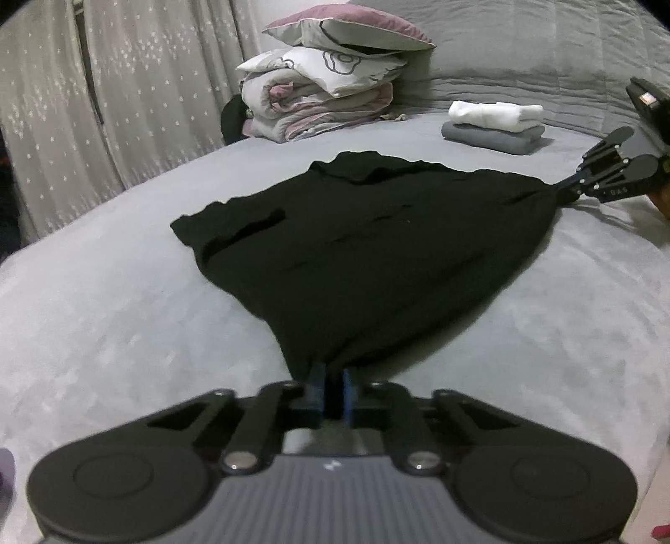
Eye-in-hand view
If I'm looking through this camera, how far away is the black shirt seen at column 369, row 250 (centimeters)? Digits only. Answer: 24.3
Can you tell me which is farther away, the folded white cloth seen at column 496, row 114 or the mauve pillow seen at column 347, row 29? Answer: mauve pillow
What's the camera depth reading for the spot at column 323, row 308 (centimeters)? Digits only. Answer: 19.5
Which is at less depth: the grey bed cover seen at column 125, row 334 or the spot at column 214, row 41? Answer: grey bed cover seen at column 125, row 334
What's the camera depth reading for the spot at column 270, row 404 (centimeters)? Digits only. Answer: 9.1
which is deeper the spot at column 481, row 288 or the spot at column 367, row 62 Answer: spot at column 367, row 62
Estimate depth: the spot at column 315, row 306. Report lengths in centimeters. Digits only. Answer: 19.9
